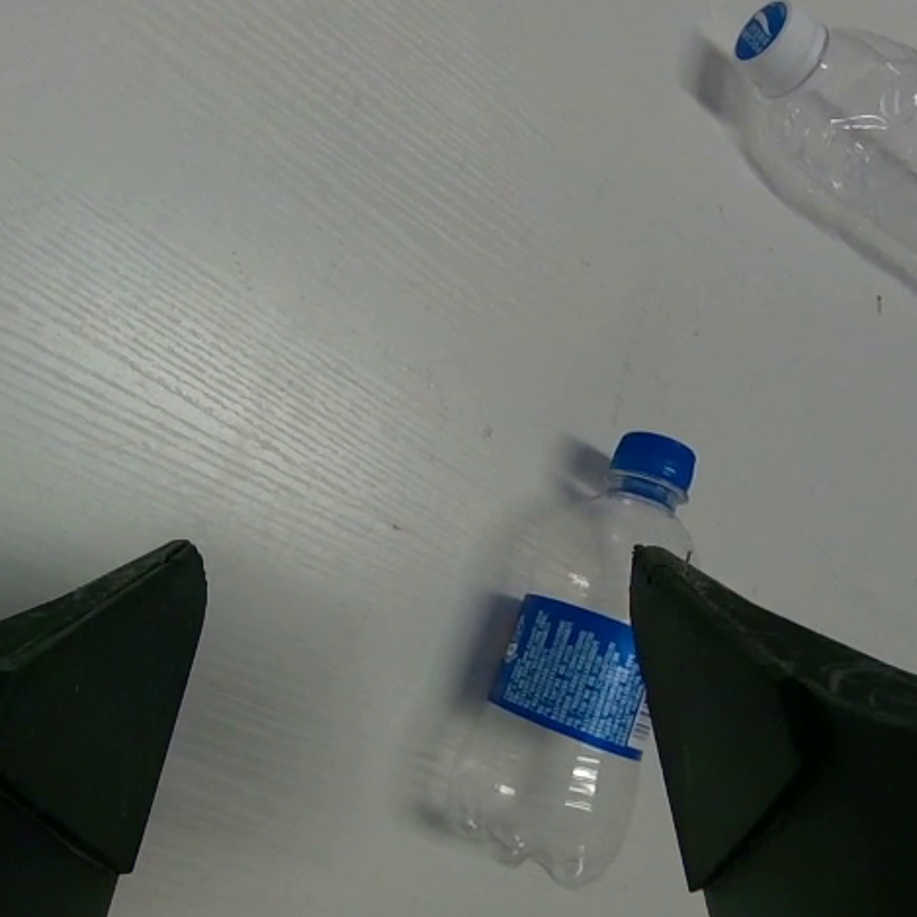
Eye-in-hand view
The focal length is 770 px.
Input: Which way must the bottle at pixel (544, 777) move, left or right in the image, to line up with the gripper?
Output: left
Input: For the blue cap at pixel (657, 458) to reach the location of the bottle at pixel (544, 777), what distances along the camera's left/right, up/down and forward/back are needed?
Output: left 0.044m, then down 0.105m, then back 0.026m
